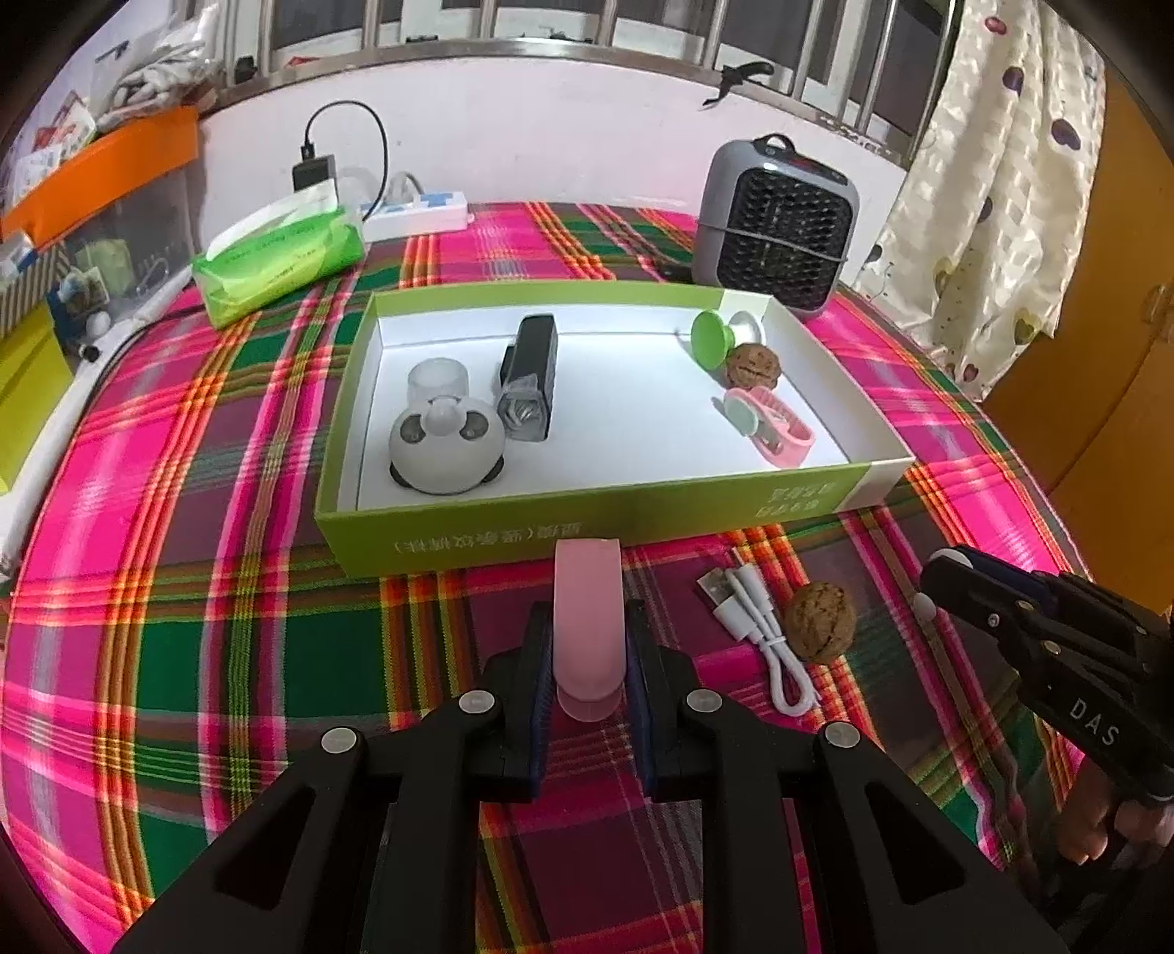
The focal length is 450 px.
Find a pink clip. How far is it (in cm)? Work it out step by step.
Location: (588, 610)
Edge pixels: (553, 630), (624, 630)
Size in the image = 624 - 553 = 71 px
Physical size: about 1.7 cm
Depth = focal length * physical size / size in the image = 450 * 1.7 / 71 = 10.8 cm
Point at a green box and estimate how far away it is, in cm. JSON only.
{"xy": [469, 532], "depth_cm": 13.2}
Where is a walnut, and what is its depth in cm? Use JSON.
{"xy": [819, 621], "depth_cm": 13.0}
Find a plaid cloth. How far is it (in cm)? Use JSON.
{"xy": [221, 623], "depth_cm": 12.0}
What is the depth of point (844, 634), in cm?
12.9
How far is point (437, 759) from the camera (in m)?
0.06
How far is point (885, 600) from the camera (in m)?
0.16
